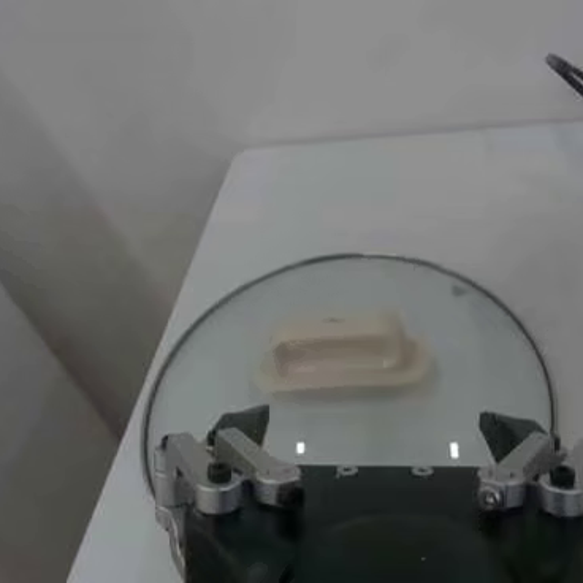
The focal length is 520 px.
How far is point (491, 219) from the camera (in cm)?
47.7
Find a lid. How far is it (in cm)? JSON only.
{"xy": [342, 425], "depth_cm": 33.8}
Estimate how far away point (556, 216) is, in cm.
47.1
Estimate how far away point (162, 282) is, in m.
0.755
